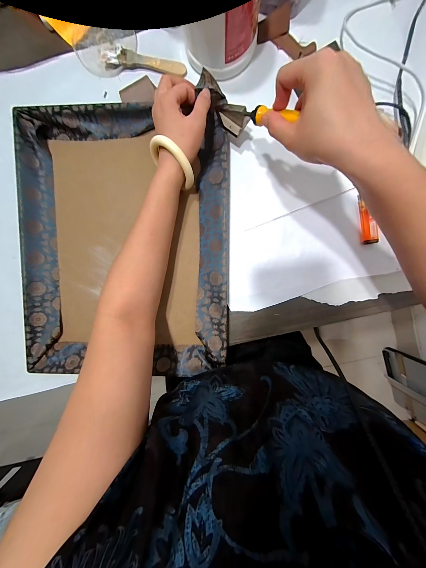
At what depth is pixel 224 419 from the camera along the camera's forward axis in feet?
0.66

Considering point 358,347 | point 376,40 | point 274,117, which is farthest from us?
point 358,347

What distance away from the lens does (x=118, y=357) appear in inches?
9.14

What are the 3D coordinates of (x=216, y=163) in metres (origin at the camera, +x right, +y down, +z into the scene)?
(0.006, -0.190, 0.311)

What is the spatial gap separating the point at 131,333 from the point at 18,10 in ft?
1.96

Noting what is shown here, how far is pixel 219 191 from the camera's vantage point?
0.31 m

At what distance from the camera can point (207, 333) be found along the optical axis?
332mm

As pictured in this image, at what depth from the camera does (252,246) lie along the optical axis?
34.7cm

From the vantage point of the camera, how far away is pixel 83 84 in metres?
0.34

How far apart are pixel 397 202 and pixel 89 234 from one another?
0.42 meters

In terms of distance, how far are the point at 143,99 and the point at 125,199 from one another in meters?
0.17

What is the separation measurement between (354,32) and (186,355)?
594mm

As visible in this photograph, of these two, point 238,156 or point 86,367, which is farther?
point 238,156

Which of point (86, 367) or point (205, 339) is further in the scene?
point (205, 339)

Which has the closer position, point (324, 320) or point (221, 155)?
point (221, 155)

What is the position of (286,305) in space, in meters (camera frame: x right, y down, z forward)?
(0.128, 0.037, 0.342)

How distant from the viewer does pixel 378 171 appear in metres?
0.18

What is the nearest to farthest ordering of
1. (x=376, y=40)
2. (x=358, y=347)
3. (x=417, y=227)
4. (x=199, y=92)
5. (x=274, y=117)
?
(x=417, y=227) → (x=274, y=117) → (x=199, y=92) → (x=376, y=40) → (x=358, y=347)

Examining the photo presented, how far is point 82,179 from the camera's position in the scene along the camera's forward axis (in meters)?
0.34

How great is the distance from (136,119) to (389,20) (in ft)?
1.41

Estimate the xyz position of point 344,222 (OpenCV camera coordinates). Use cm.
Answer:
(22.0, -10.3, 33.1)

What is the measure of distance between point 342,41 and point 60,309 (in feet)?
2.14

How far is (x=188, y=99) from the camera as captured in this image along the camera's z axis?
28.8 centimetres
